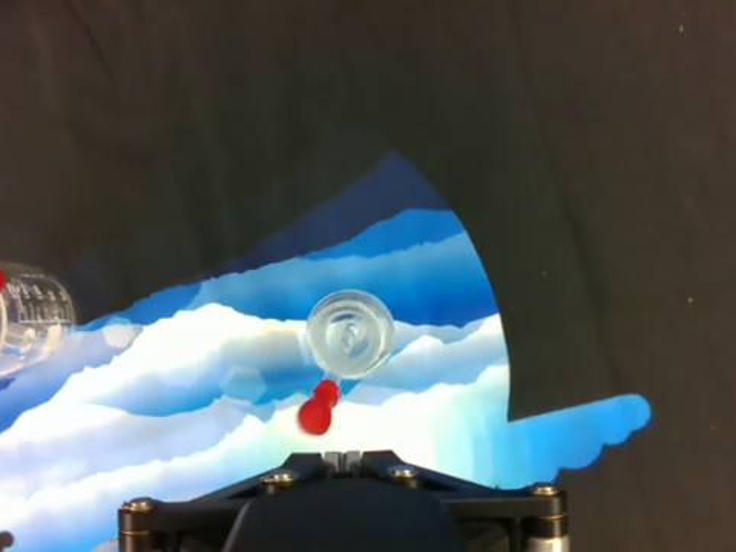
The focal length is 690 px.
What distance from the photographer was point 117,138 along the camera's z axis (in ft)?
1.367

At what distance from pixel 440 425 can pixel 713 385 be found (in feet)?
0.508

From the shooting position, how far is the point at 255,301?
0.410 m

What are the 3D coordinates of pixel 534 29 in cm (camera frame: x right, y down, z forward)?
(9.7, -14.3, 41.0)

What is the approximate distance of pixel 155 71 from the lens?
1.368ft

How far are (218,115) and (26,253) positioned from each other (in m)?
0.143

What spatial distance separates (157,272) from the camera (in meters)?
0.413

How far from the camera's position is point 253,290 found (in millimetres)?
410

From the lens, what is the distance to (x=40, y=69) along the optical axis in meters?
0.420

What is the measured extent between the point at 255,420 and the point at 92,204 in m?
0.163

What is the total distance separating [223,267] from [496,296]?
0.532ft

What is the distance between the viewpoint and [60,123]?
41.8cm

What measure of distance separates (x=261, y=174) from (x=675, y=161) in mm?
239

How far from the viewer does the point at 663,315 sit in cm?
40.0

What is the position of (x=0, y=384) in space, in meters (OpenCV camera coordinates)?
(-0.222, 0.065, 0.414)

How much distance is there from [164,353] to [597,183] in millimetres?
272

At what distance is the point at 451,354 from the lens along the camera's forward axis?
0.404 m

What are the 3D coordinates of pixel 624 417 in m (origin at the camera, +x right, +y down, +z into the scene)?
(0.146, 0.081, 0.399)
